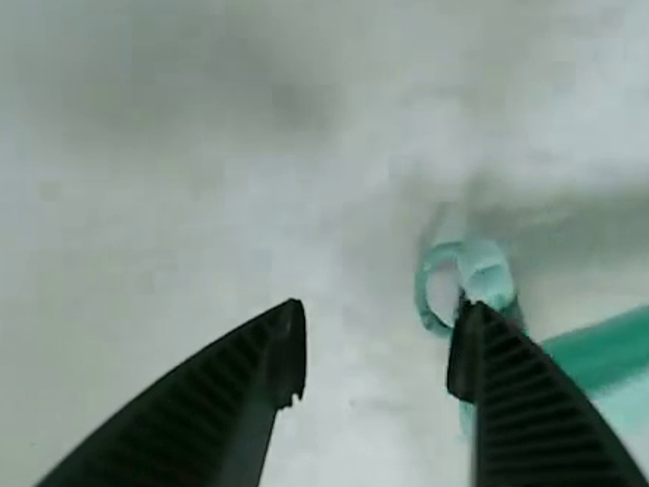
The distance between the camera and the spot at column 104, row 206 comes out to 16.2 centimeters.
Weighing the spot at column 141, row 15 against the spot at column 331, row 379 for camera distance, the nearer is the spot at column 141, row 15.
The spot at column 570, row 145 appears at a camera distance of 16.3 centimeters.
